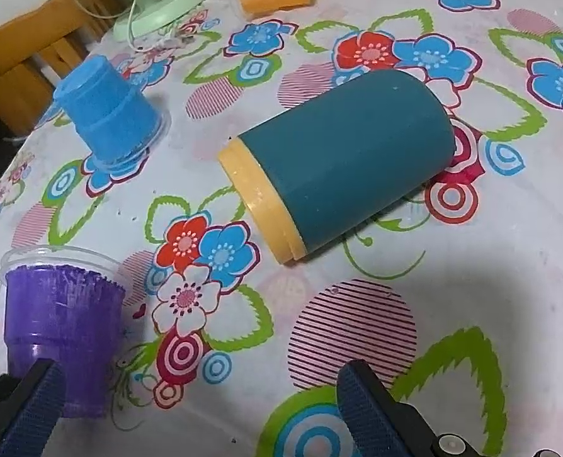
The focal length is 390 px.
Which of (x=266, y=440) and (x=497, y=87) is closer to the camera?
(x=266, y=440)

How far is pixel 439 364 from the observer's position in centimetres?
14.8

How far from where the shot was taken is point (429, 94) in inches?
6.69

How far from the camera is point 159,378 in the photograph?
0.591ft

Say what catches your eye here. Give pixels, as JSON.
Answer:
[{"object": "flowered tablecloth", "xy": [330, 364]}]

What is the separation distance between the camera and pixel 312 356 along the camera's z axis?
0.167m

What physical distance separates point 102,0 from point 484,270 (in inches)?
28.26

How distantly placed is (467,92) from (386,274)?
146 millimetres

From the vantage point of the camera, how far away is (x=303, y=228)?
16.4cm

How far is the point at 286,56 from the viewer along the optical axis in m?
0.315

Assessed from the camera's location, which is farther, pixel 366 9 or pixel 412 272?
pixel 366 9

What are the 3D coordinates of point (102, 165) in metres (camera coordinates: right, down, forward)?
(-0.149, -0.056, 0.302)

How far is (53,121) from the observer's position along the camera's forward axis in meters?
0.423

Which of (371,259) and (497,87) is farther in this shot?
(497,87)

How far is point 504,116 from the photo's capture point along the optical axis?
21.0 cm

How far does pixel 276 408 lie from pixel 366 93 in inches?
5.83

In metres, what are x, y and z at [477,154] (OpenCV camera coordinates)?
(0.115, -0.043, 0.202)

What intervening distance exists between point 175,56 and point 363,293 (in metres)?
0.347
